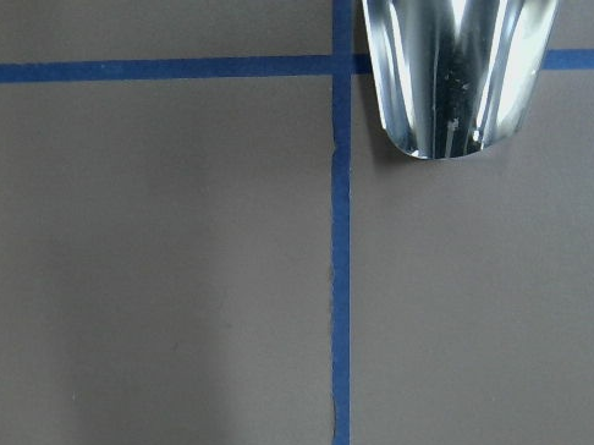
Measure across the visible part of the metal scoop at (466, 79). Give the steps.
Actual size ~ 7.9 cm
Opposite edges: (375, 79), (535, 79)
Size in the image = 535 - 375 = 160 px
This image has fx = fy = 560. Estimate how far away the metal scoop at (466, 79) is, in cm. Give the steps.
Distance = focal length * actual size / size in the image = 560 * 7.9 / 160 = 27.6 cm
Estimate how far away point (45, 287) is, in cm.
31.9
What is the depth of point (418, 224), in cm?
30.8
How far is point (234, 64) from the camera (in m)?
0.30
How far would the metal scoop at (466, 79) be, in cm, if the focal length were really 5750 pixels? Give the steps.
Distance = focal length * actual size / size in the image = 5750 * 7.9 / 160 = 283.9 cm
